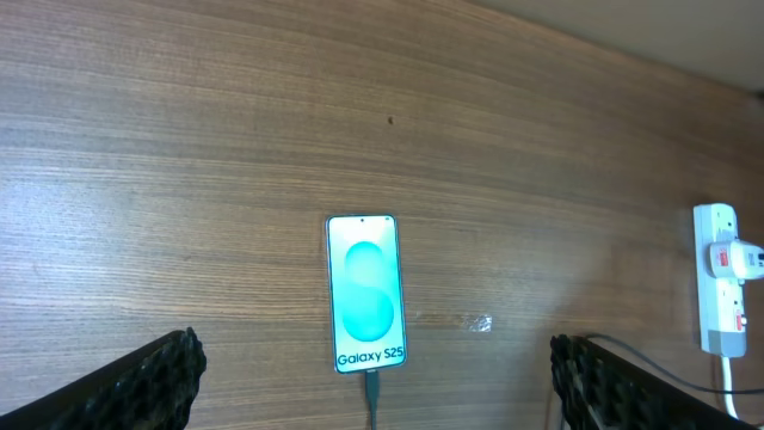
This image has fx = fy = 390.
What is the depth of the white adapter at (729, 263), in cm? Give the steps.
True span ≈ 20.6 cm
Opposite edges: (727, 204), (733, 357)
Span in the image = √((733 − 727)² + (357 − 204)²) = 153 px
Distance from the camera = focal length × true span ÷ span in the image = 390 × 20.6 ÷ 153 = 52.5 cm
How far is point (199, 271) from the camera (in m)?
0.332
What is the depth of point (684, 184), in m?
0.554
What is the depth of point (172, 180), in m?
0.335
